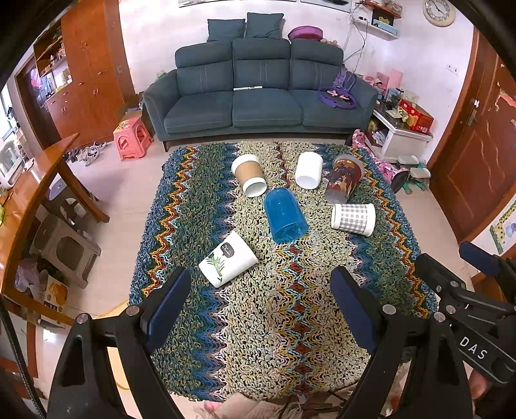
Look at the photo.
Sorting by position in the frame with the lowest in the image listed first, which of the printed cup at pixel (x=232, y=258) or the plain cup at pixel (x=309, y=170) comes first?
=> the printed cup
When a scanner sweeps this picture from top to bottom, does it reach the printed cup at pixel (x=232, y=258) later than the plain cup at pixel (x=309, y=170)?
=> yes
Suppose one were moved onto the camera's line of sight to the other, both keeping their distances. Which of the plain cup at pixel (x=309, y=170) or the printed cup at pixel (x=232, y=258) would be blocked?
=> the plain cup
